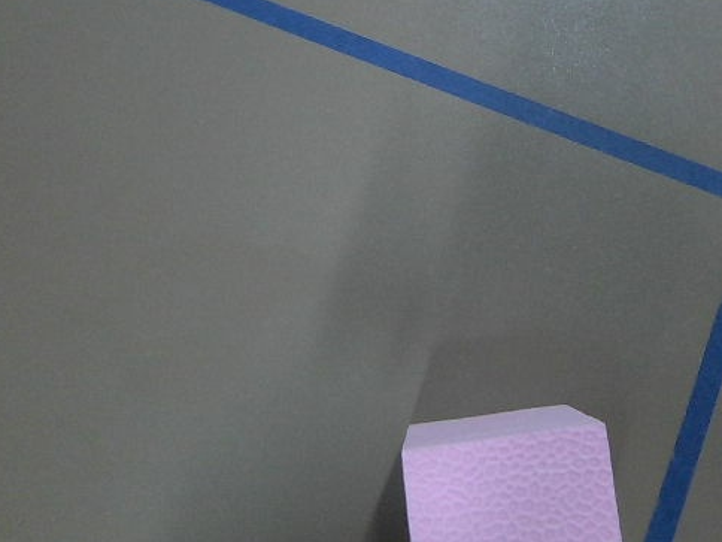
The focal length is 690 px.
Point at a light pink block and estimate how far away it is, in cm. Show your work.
Pixel: (513, 483)
Endpoints: (408, 500), (612, 478)
Span in pixels = sqrt((612 - 408)^2 + (500 - 478)^2) = 205 px
Real span: about 6.1 cm
Depth = focal length * real span / span in pixels = 690 * 6.1 / 205 = 20.5 cm
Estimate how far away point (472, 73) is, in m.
0.291
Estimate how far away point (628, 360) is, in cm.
27.1
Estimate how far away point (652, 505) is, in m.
0.262
